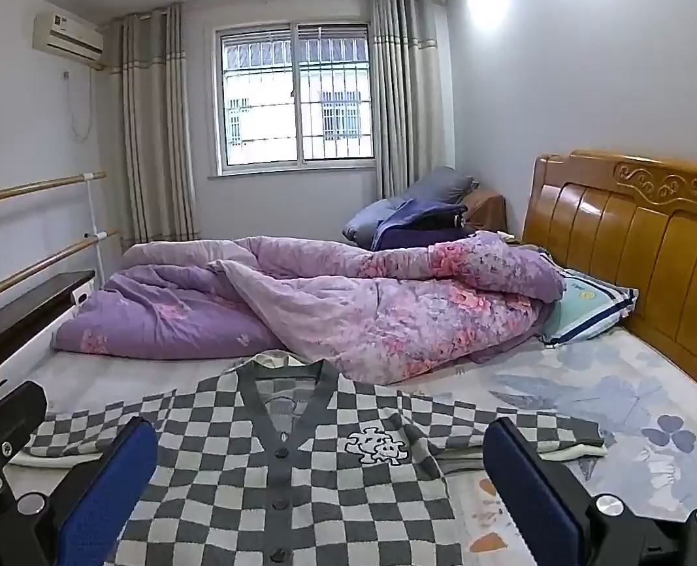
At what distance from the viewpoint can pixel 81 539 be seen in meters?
0.064

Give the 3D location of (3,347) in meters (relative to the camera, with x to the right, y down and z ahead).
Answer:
(-1.573, 0.273, 1.308)

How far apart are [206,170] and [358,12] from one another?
1.869m

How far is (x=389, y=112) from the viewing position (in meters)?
3.033

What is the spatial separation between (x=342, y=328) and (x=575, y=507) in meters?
0.944

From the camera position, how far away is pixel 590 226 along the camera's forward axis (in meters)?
1.320

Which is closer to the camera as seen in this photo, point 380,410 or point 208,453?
point 208,453

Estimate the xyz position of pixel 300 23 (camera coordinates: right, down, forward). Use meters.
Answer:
(-0.361, -2.176, 2.822)

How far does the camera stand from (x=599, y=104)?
128.8 centimetres

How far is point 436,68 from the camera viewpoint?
9.694 feet

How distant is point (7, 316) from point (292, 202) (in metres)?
2.330

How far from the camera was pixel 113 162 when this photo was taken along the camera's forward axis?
2.848 meters

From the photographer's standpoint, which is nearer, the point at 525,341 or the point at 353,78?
the point at 525,341

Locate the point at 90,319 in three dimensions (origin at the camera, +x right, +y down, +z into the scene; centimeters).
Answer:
(-80.0, 10.5, 105.6)

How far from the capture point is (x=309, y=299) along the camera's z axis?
42.18 inches

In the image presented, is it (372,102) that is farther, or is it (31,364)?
(372,102)

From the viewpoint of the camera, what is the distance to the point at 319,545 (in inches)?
16.34

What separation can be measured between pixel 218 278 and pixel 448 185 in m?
1.843

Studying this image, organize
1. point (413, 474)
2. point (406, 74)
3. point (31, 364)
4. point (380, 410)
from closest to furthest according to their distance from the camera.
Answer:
point (413, 474), point (380, 410), point (31, 364), point (406, 74)

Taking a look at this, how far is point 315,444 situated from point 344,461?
62 mm

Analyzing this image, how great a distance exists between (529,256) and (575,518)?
1071 mm

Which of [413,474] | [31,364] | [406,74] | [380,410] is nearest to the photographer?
[413,474]

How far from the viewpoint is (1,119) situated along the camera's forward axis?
150.4cm
